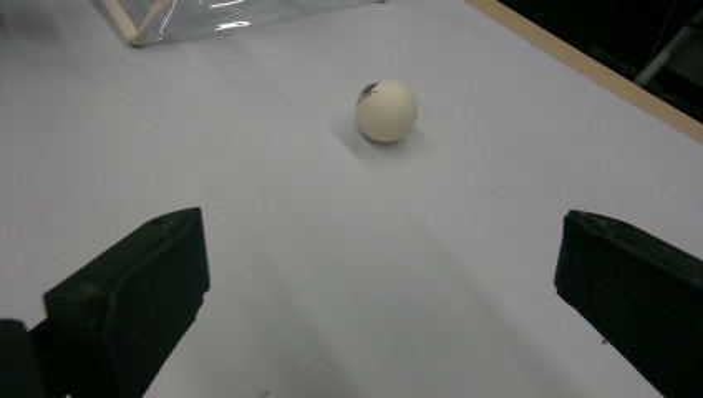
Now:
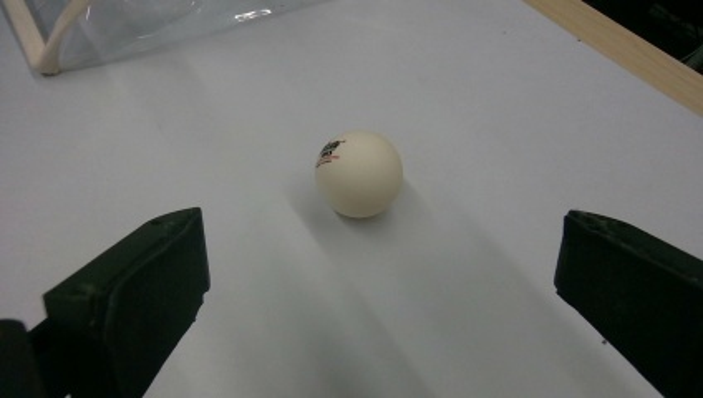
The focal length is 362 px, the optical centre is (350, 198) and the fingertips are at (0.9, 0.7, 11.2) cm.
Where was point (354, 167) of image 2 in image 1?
[386, 102]
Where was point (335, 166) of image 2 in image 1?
[374, 100]
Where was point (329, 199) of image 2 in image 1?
[365, 125]
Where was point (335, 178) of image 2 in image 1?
[372, 109]
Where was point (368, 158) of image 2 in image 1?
[396, 96]
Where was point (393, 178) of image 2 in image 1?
[412, 114]
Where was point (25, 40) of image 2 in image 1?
[119, 20]
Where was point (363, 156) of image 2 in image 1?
[393, 94]
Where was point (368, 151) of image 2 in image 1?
[397, 91]
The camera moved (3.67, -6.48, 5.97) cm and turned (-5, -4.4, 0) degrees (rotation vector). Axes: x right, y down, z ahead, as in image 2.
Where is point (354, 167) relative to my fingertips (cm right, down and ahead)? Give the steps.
In image 1: (386, 102)
Lens distortion: small
With the camera's turn undone = (386, 102) rotated by (5, 4.4, 0) degrees = (416, 66)
Parallax in y = 66 - 167 = -101 px
Pixels from centre = 66 - 198 = -132 px
Depth = (focal length * move down - pixels from centre * move ahead) / parallax = (362 * (-6.48) - (-132) * 5.97) / (-101) = (-2345.76 - (-788.04)) / (-101) = -1557.72 / (-101) = 15.4 cm
Right of the camera = (x - centre x) * depth / focal length = (354 - 350) * 15.4 / 362 = 0.2 cm
Down from the camera = (y - centre y) * depth / focal length = (167 - 198) * 15.4 / 362 = -1.3 cm
Offset = (right, down, depth) - fingertips = (0.2, -1.3, 15.4) - (0.9, 0.7, 11.2) = (-0.7, -2.0, 4.2) cm
Is that point where the fingertips would close? no
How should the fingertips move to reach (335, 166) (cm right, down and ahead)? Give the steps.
In image 1: (374, 100)
Lens distortion: small
With the camera's turn undone = (374, 100) rotated by (5, 4.4, 0) degrees = (403, 64)
Parallax in y = 64 - 166 = -102 px
Pixels from centre = 64 - 198 = -134 px
Depth = (focal length * move down - pixels from centre * move ahead) / parallax = (362 * (-6.48) - (-134) * 5.97) / (-102) = (-2345.76 - (-799.98)) / (-102) = -1545.78 / (-102) = 15.2 cm
Right of the camera = (x - centre x) * depth / focal length = (335 - 350) * 15.2 / 362 = -0.6 cm
Down from the camera = (y - centre y) * depth / focal length = (166 - 198) * 15.2 / 362 = -1.3 cm
Offset = (right, down, depth) - fingertips = (-0.6, -1.3, 15.2) - (0.9, 0.7, 11.2) = (-1.5, -2.0, 4.0) cm
Is that point where the fingertips would close? no
